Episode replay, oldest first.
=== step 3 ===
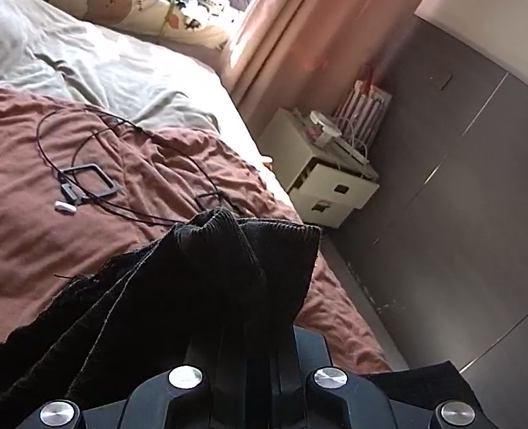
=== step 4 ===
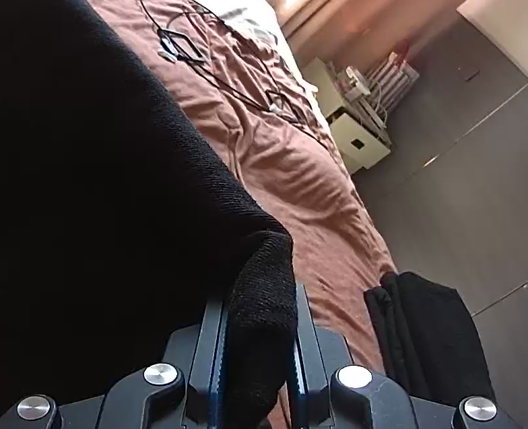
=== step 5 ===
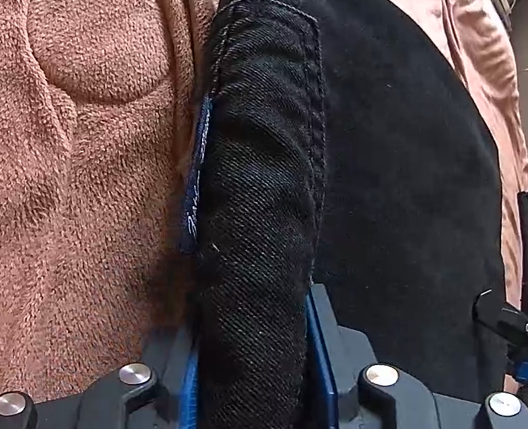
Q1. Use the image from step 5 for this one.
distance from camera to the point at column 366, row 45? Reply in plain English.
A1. Somewhere near 15cm.

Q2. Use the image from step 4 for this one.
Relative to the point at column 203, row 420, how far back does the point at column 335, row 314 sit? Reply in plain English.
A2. The point at column 335, row 314 is farther by 56cm.

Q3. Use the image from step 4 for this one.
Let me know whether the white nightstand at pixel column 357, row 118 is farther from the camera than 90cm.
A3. yes

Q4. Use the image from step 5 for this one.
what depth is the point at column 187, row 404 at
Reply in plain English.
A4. Depth: 7cm.

